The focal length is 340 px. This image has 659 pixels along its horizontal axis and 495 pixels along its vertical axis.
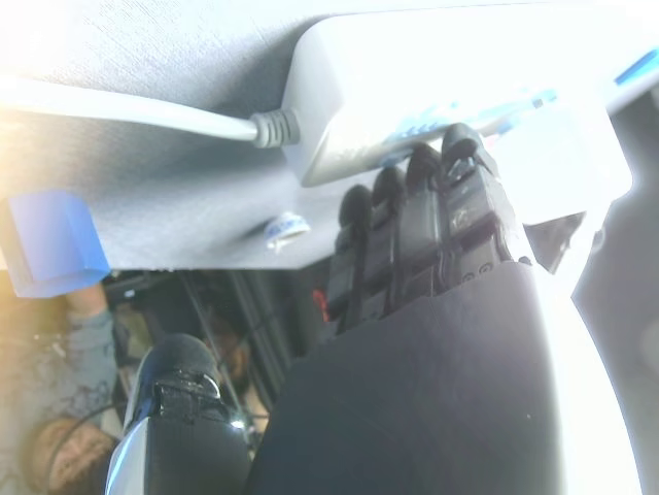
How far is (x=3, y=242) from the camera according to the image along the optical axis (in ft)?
0.401

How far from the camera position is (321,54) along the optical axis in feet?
0.336

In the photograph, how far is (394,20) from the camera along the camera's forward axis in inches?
4.27

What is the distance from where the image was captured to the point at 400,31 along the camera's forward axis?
0.108 metres

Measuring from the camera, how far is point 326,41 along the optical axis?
10.2 centimetres

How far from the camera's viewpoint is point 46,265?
12.3 cm

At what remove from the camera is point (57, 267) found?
0.125 m

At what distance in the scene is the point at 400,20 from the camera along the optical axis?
109 millimetres

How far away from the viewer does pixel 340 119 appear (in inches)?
4.15
